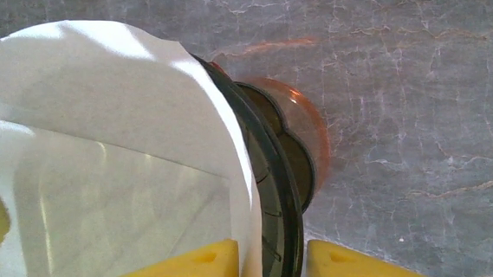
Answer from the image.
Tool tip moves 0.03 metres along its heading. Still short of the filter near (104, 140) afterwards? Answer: yes
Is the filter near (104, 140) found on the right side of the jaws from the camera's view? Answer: no
